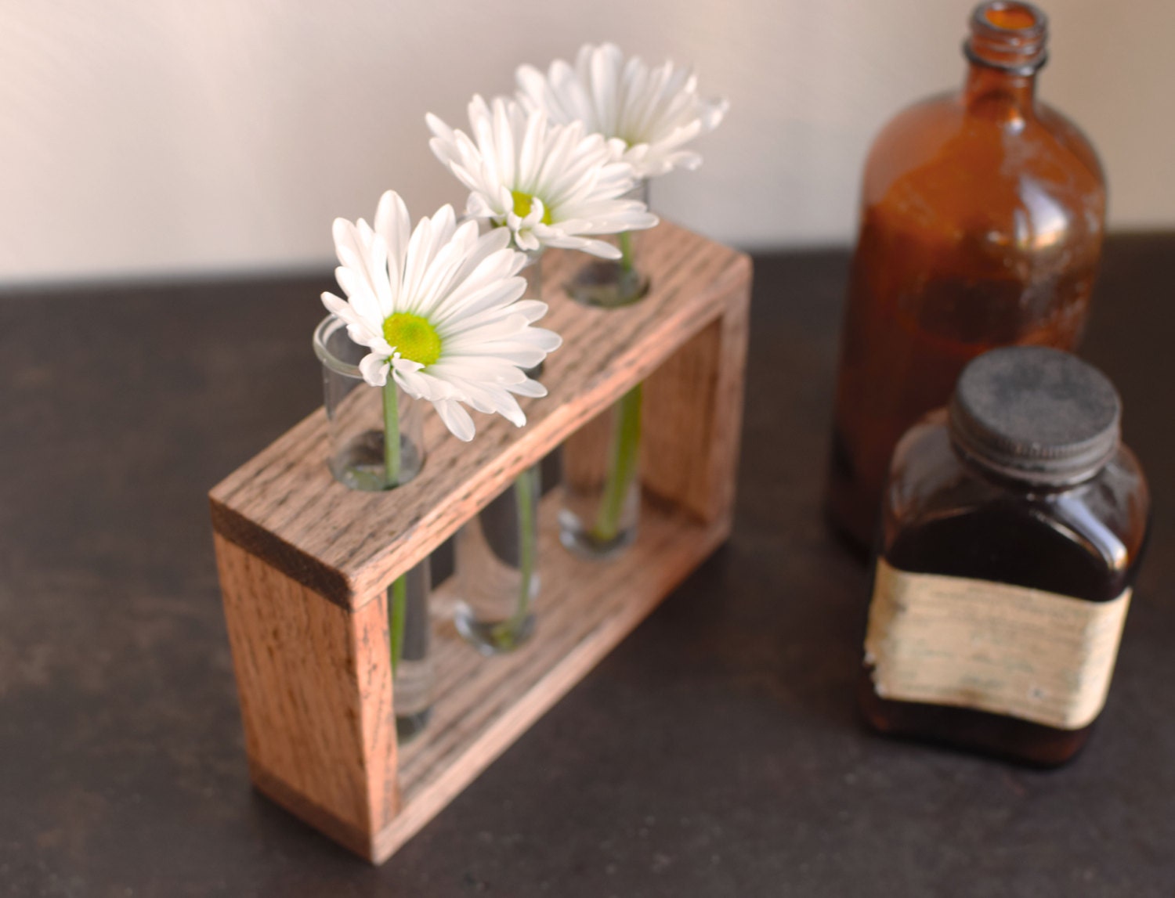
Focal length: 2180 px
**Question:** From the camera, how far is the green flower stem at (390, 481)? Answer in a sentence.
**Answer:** Relative to the camera, the green flower stem at (390, 481) sits at a depth of 0.542 metres.

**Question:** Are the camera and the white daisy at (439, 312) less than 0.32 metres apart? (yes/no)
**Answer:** No.

